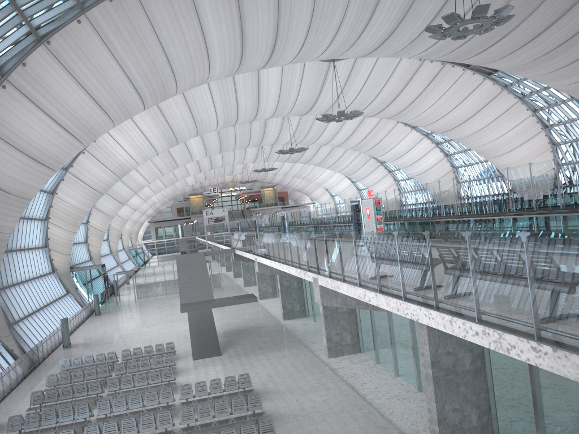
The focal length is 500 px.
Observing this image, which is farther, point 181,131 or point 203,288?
point 181,131

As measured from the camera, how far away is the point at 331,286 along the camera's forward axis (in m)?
11.4

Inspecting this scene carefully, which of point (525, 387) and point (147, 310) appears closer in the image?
point (525, 387)

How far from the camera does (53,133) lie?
994 inches

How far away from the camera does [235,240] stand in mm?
29687

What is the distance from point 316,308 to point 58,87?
18.3 meters

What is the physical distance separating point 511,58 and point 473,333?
34.4 metres

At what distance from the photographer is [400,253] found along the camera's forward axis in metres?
7.57

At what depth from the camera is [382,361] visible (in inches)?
816

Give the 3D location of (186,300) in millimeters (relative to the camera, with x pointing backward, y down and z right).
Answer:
(-24803, 4153, -5076)

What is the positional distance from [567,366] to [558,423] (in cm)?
798

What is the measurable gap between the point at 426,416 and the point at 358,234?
29.5 feet

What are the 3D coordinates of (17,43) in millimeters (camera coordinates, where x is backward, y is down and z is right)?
(-20622, -7151, -11197)

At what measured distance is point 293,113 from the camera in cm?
5031

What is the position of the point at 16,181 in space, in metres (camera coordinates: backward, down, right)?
(-25.50, -1.80, -13.90)

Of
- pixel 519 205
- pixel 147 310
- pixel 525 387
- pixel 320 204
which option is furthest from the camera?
pixel 147 310

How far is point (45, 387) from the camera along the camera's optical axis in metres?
23.0

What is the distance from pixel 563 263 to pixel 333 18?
2617 centimetres

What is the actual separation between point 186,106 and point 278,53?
1432cm

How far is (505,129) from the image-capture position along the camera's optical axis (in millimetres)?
50759

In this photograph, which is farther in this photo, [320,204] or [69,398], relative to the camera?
[320,204]

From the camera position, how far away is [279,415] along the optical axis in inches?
652

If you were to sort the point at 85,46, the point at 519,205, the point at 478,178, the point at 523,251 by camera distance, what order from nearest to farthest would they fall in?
the point at 523,251 < the point at 519,205 < the point at 478,178 < the point at 85,46
